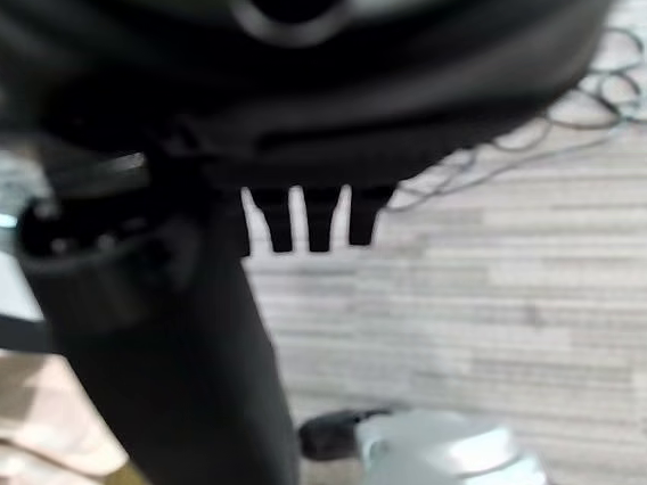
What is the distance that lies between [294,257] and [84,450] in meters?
0.397

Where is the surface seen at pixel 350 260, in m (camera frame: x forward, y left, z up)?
(0.585, -0.045, -0.030)

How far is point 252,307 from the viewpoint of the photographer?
0.070 meters

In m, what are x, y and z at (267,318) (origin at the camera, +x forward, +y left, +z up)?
(0.583, 0.097, -0.129)

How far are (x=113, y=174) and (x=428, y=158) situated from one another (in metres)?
0.057

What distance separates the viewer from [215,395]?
6.1 cm

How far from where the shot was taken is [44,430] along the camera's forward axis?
0.272 metres

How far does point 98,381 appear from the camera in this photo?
0.059m

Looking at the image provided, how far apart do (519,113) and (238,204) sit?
0.056 m

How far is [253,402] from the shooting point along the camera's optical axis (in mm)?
68

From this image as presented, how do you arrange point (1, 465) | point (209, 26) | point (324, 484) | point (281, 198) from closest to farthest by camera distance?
1. point (209, 26)
2. point (281, 198)
3. point (1, 465)
4. point (324, 484)

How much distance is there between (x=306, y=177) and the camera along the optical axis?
71 mm

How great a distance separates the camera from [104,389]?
59 millimetres

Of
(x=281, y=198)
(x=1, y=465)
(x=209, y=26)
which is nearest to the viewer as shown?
(x=209, y=26)

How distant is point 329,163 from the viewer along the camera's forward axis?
0.223 ft

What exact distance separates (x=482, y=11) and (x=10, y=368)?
390mm

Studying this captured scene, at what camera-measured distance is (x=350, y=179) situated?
0.241 feet

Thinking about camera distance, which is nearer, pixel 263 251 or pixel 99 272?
pixel 99 272

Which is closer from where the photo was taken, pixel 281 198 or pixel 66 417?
pixel 281 198

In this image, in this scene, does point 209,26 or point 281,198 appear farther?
point 281,198

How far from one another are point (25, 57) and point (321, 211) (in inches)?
3.61

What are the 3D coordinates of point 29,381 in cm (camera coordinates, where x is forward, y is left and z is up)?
(28.4, 25.2, -11.9)

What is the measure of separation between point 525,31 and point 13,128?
0.081m
